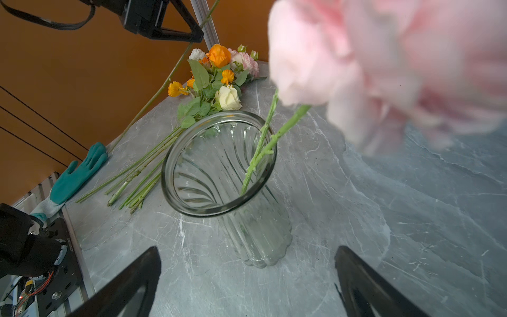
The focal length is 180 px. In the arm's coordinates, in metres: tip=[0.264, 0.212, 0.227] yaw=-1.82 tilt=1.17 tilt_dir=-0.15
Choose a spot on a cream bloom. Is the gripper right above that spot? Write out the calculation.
Cream bloom: pixel (228, 93)
Going straight down, the gripper lands at: (283, 293)
Error right in the image: about -0.093 m
Error up in the image: about 0.398 m
Image right, in the arm's axes = (cos(yaw), sin(yaw)) = (cos(-1.82), sin(-1.82)) = (-0.247, -0.969)
Image up, in the arm's axes = (-sin(yaw), cos(yaw)) = (0.969, -0.247)
Move = error right * image right + error up * image up = -0.093 * (-0.247, -0.969) + 0.398 * (0.969, -0.247) = (0.409, -0.008) m
New position = tip + move = (0.264, 0.212) + (0.409, -0.008) = (0.673, 0.204) m
Length of the move = sqrt(0.409^2 + (-0.008)^2) = 0.409 m
Lined up (within 0.02 m)? 0.409 >= 0.02, so no
